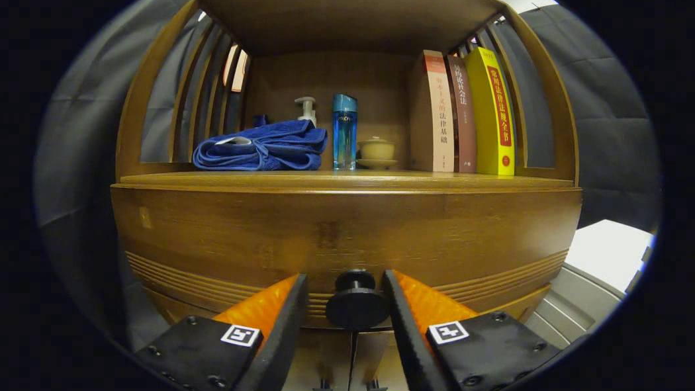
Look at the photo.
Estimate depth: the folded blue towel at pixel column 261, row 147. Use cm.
24.7cm

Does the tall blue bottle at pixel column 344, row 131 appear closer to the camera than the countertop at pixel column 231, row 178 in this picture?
no

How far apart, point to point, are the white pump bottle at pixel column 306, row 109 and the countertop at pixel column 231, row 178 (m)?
0.390m

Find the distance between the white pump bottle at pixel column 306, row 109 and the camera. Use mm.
468mm

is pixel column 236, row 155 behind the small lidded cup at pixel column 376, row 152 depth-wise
no

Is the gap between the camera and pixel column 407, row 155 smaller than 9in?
no

